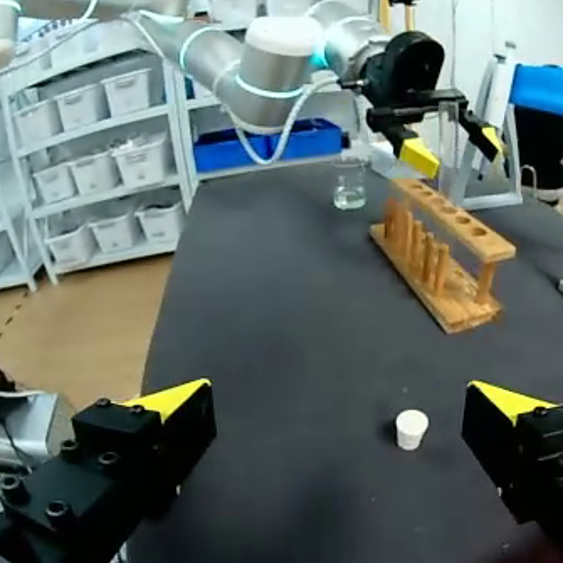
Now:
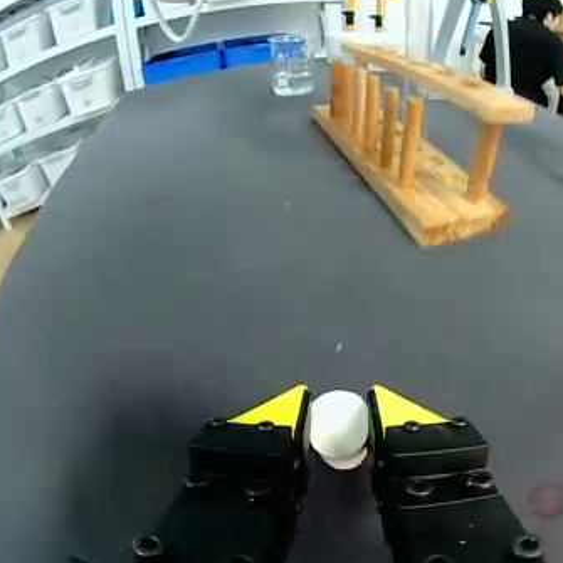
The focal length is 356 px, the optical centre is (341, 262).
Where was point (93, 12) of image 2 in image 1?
[146, 90]
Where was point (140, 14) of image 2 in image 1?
[191, 96]
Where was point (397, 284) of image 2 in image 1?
[433, 357]
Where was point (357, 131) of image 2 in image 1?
[405, 254]
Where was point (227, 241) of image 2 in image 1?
[328, 331]
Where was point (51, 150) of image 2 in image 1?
[102, 216]
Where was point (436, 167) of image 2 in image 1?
[458, 278]
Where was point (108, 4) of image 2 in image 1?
[160, 82]
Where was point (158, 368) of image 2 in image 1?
[300, 404]
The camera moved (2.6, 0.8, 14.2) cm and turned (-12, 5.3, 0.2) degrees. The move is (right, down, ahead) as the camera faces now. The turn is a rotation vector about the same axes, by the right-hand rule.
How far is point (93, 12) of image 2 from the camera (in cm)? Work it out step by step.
Match in image 1: (146, 90)
Lens distortion: too large to triangulate
Estimated depth ≈ 111.5 cm
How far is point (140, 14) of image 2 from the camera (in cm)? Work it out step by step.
Match in image 1: (191, 96)
Lens distortion: too large to triangulate
Estimated depth ≈ 124.8 cm
